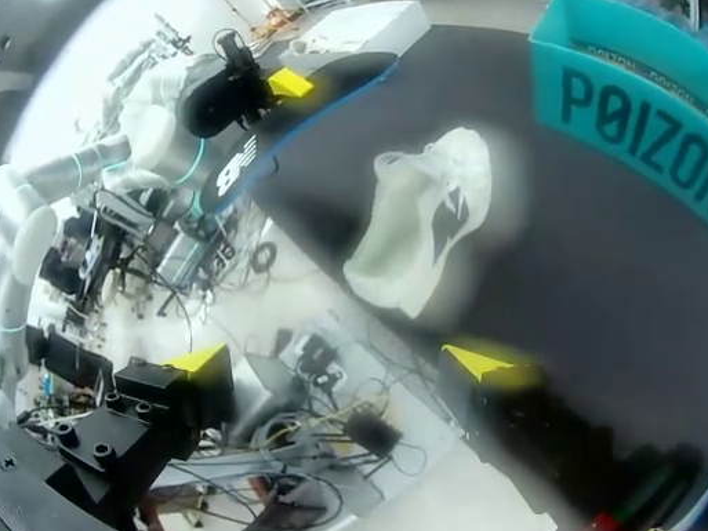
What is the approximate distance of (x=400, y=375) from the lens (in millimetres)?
1013

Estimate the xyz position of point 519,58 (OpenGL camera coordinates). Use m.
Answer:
(0.355, 0.419, -0.419)

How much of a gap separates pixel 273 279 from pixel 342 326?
54.5 cm

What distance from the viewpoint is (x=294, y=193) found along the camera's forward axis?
1.896 ft

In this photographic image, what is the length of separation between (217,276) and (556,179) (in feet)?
6.475

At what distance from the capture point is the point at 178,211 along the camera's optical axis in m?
2.010

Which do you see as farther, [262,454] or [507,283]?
[262,454]

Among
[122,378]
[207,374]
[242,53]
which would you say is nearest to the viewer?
[122,378]

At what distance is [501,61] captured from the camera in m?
0.438

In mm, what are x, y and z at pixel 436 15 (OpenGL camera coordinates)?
(811, 2270, -1871)

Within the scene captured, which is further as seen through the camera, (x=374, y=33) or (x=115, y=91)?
(x=115, y=91)

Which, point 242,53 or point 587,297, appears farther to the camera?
point 587,297

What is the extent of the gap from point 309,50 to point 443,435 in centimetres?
126.6

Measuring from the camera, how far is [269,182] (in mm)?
638

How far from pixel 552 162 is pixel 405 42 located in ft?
1.641

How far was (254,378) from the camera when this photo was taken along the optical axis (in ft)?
3.276

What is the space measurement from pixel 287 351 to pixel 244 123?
42.76 inches

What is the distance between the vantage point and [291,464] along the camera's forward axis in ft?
2.740

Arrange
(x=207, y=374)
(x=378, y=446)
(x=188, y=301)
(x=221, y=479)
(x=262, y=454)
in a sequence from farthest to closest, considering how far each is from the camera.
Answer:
(x=188, y=301) > (x=378, y=446) > (x=262, y=454) > (x=221, y=479) > (x=207, y=374)

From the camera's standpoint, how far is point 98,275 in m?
1.454

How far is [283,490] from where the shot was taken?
2.658 ft

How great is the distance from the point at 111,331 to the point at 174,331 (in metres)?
1.942

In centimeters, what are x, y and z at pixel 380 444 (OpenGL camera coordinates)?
(10.1, -64.6, -90.4)
